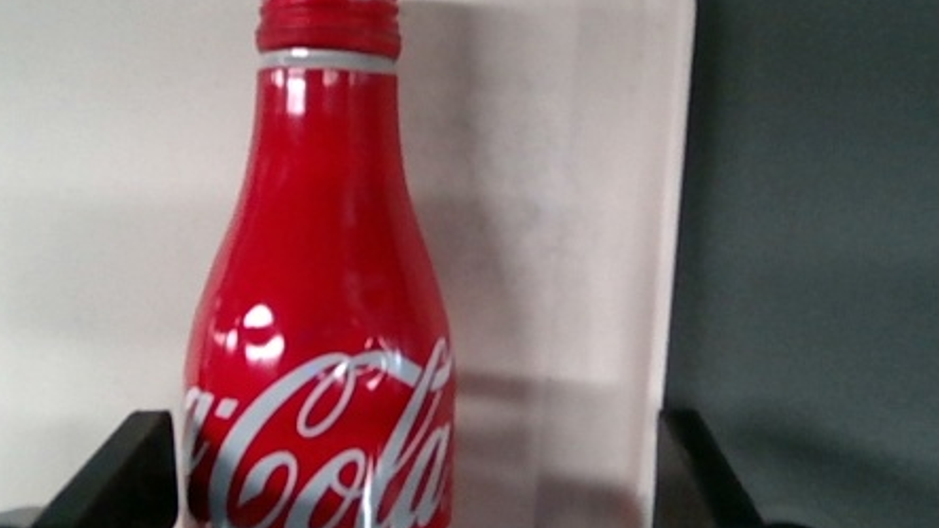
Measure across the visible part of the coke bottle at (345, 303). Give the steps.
Physical size ≈ 4.2 cm
Opposite edges: (202, 303), (441, 303)
Size in pixels = 441 - 202 = 239 px
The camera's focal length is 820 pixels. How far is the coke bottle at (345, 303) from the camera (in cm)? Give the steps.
Depth = focal length * physical size / size in pixels = 820 * 4.2 / 239 = 14.4 cm
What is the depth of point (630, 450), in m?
0.178
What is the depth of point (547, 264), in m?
0.183
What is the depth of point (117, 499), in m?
0.116
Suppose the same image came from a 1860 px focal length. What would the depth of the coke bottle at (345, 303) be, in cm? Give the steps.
Depth = focal length * physical size / size in pixels = 1860 * 4.2 / 239 = 32.7 cm
